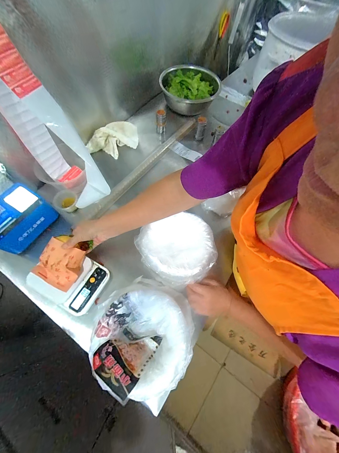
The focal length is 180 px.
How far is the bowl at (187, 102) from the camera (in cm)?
82.3
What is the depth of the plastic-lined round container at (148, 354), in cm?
39.6
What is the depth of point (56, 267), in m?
0.427
